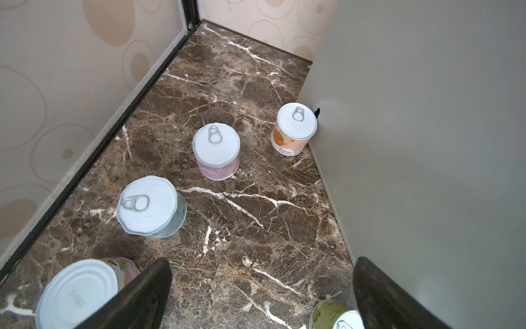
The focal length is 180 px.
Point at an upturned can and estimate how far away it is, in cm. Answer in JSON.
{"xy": [79, 293], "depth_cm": 20.4}
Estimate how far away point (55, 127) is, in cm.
29.9
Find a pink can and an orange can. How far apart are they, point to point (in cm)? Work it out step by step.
Pink can: pixel (216, 151), depth ≈ 29.2 cm
Orange can: pixel (294, 129), depth ≈ 32.7 cm
Offset in the image plane ≈ 13.6 cm
Depth offset = 32.7 - 29.2 = 3.5 cm
Total distance = √(offset in the image plane² + depth offset²) = √(13.6² + 3.5²) = 14.0 cm
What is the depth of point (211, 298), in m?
0.27
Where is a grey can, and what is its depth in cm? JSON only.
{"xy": [151, 206], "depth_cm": 24.9}
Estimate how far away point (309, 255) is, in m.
0.31
